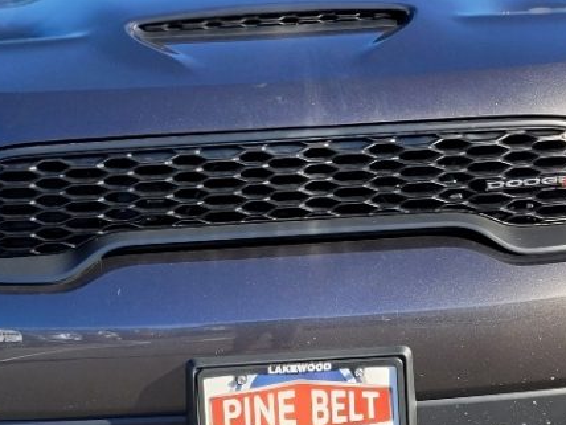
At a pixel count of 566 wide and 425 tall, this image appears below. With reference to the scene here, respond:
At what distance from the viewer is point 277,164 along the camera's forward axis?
2.44m

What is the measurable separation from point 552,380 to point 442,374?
7.1 inches

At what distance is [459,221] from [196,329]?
1.49ft

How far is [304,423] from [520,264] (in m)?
0.42

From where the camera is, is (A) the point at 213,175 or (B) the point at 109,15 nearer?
(A) the point at 213,175

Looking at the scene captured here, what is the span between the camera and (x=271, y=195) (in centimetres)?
243

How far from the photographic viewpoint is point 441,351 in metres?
2.33

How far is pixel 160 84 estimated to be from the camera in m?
2.49

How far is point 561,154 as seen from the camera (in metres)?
2.48

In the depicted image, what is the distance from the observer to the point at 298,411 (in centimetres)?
235

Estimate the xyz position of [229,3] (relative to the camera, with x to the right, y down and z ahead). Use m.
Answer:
(-0.10, -0.40, 2.89)

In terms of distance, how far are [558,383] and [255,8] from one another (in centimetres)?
91

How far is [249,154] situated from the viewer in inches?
96.1

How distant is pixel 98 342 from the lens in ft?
7.59

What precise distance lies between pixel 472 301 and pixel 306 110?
1.35 feet

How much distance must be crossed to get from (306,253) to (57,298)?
0.39 meters

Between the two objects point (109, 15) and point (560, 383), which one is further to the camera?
point (109, 15)

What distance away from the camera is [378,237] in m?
2.42

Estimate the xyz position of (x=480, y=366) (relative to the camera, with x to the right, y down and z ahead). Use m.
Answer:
(0.31, 0.24, 2.35)

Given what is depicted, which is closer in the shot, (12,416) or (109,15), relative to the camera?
(12,416)

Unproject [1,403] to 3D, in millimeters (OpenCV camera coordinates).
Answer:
(-434, 294, 2348)
